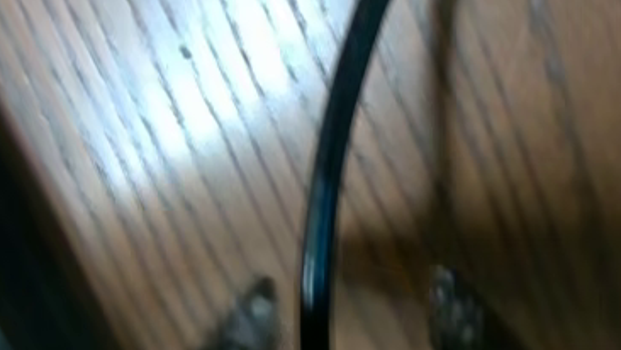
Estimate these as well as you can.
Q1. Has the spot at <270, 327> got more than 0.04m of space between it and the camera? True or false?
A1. True

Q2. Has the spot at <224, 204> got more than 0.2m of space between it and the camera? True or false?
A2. False

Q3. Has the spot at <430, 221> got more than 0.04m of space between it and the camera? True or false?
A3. True

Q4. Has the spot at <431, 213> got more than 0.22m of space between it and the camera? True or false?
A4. False

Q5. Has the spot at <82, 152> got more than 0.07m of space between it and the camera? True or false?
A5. True

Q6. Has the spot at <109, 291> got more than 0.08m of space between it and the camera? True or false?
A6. True

